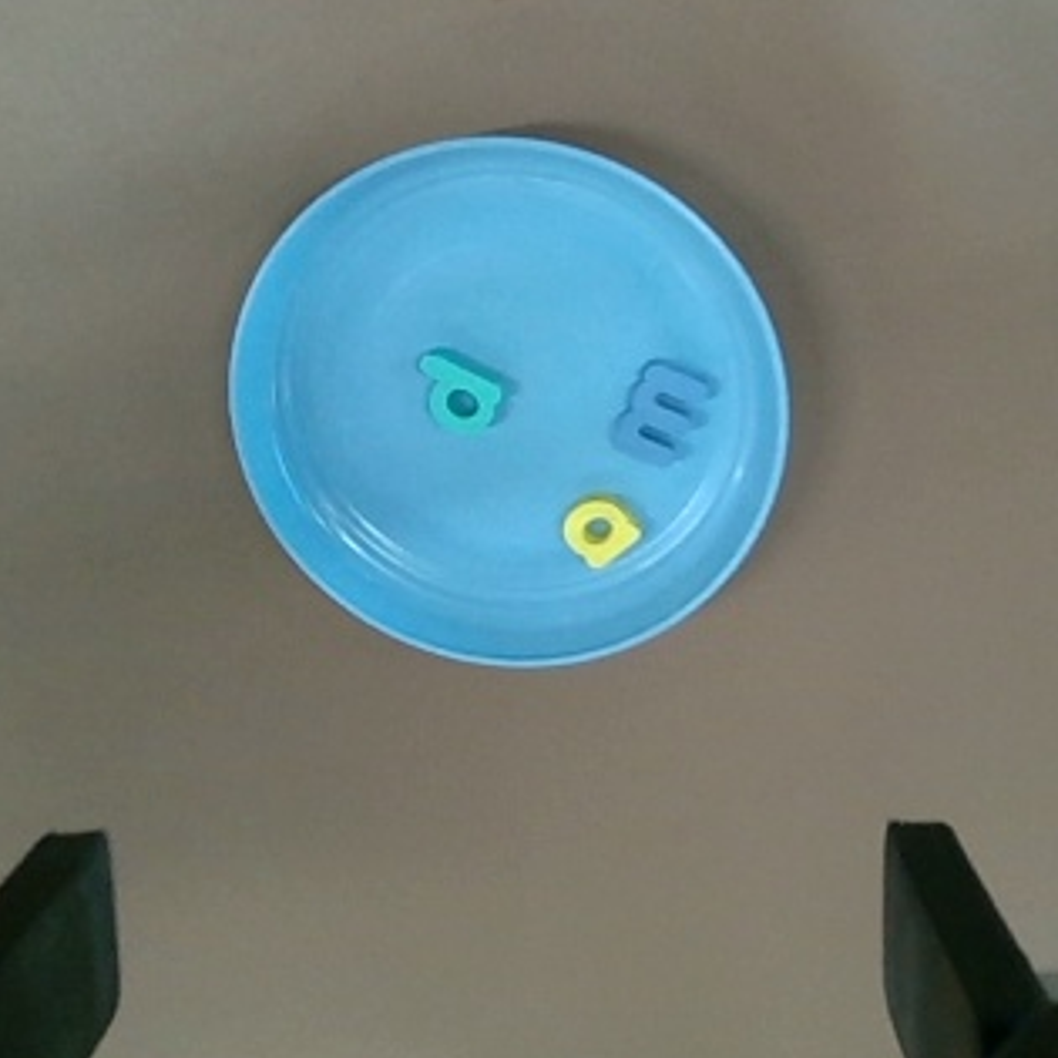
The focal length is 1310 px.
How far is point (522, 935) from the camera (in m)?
0.557
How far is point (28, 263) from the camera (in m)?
0.479
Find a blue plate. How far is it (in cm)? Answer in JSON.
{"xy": [505, 391], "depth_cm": 47.1}
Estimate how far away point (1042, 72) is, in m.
0.427
